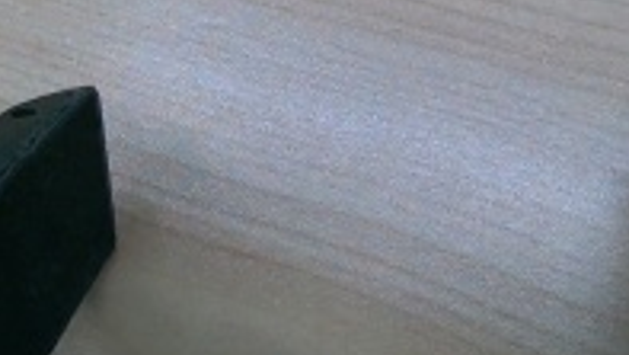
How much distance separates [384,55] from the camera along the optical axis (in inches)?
4.44

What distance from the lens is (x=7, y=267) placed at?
70mm

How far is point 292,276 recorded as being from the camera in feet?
0.333

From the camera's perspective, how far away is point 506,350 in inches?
3.81

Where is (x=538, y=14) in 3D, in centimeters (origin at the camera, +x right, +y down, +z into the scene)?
(3.8, -2.8, 11.4)

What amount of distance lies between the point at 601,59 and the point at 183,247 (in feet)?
0.239

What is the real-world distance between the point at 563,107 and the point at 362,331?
0.154 feet

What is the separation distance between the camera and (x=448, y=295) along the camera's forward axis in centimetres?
10.0

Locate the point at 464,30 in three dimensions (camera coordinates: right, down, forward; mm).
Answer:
(25, -25, 114)

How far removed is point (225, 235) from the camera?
104mm

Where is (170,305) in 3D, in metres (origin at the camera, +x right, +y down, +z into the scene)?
(-0.020, 0.018, 0.101)

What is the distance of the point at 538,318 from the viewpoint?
0.322 ft

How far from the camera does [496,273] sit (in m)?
0.100

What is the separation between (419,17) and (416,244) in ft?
0.128

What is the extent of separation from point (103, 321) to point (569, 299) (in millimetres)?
65

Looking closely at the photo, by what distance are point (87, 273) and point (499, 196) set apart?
0.059 meters

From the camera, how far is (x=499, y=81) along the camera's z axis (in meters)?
0.110

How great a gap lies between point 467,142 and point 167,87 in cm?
4.9
